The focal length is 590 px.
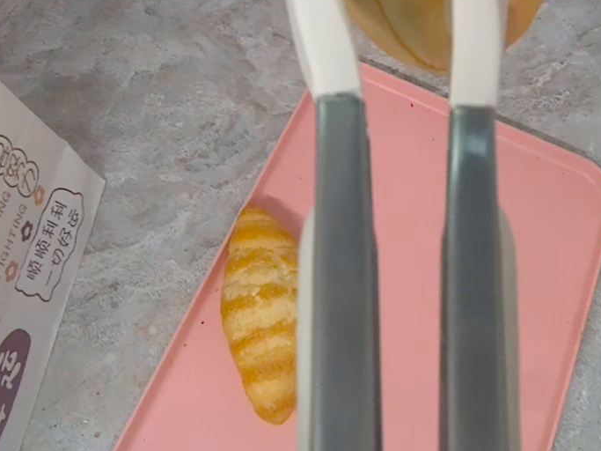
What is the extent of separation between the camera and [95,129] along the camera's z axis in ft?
1.702

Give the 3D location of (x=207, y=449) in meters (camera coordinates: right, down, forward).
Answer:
(-0.057, 0.138, 0.435)

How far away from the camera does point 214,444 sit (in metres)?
0.435

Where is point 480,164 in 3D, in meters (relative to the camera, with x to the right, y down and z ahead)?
(0.024, -0.007, 0.076)

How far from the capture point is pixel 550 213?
0.451 m

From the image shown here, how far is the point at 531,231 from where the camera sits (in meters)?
0.448

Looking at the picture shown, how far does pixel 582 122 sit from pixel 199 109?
32.6 cm

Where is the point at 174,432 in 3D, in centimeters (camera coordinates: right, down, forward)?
(-7.9, 12.8, 44.1)

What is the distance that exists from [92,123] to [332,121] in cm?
47.7

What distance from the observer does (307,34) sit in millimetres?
82

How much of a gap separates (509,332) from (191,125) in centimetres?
46.2

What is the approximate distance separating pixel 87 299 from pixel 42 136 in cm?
12.2

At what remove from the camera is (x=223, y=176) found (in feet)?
1.627

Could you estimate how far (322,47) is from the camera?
8.1cm

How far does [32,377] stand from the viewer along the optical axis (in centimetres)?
45.7

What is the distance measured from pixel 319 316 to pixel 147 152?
454 millimetres

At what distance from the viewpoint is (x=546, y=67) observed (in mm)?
491
